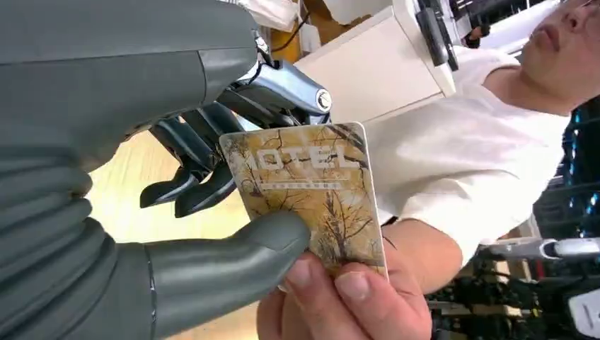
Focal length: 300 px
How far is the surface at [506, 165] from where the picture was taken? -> approximately 48.3 centimetres
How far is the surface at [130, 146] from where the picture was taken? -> approximately 28.1 centimetres
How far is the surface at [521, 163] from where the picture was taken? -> approximately 48.2 centimetres
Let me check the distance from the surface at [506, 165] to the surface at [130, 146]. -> approximately 52.7 centimetres
